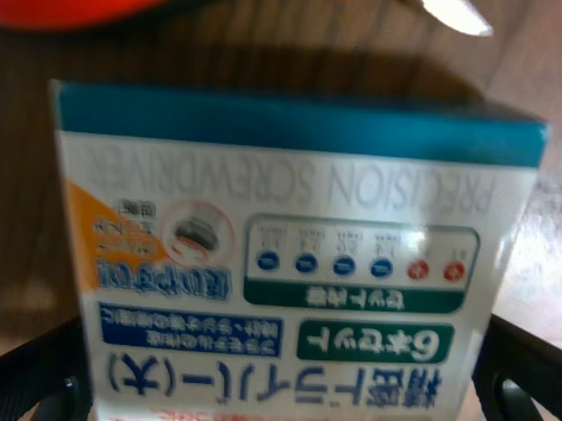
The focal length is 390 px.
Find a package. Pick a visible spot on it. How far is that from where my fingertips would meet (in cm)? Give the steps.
Where the fingertips would meet: pixel (277, 347), depth ~ 9.5 cm
Package: pixel (294, 224), depth ~ 6.4 cm
Forward = object depth - fingertip depth = 6.4 - 9.5 = -3.1 cm
Right of the fingertips ~ 0.3 cm
Down from the fingertips ~ -3.2 cm
Straight-line distance = sqrt(forward**2 + right**2 + down**2) = sqrt((-3.1)**2 + 0.3**2 + (-3.2)**2) = 4.5 cm
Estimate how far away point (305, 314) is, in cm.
6.9
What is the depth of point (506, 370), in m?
0.077
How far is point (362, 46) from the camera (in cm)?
7.5
